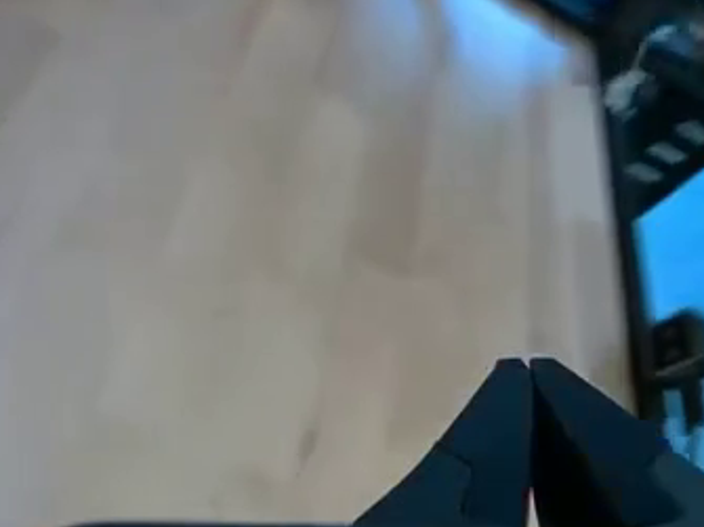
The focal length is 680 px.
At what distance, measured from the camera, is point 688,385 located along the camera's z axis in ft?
1.456

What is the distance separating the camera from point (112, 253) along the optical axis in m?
0.357

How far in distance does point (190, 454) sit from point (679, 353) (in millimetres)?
329

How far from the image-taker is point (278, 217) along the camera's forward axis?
0.414 m

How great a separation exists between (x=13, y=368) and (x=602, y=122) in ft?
1.840

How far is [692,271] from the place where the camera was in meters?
2.012

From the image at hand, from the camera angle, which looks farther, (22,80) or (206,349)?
(22,80)

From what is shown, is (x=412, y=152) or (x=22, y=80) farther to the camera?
(x=412, y=152)

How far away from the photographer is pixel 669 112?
78.6 centimetres

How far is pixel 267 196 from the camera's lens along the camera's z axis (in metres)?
0.420

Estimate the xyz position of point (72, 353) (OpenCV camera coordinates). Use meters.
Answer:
(-0.122, 0.040, 0.323)

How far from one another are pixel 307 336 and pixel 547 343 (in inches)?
6.96

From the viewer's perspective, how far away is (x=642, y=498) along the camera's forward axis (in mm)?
59

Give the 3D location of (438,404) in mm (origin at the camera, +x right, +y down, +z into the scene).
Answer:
(51, 82, 393)

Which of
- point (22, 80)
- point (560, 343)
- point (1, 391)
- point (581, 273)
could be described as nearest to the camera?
point (1, 391)

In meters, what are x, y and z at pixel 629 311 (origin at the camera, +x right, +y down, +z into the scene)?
(0.220, 0.039, 0.515)

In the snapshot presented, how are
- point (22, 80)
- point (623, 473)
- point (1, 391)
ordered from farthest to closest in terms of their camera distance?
point (22, 80) → point (1, 391) → point (623, 473)

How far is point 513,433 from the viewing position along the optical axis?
7.5 cm

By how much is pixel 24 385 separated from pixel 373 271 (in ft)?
0.640

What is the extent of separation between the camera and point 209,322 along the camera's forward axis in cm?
35.9

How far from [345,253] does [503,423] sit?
34.6 cm

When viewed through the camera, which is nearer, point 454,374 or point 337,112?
point 454,374

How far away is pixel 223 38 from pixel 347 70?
0.093 meters
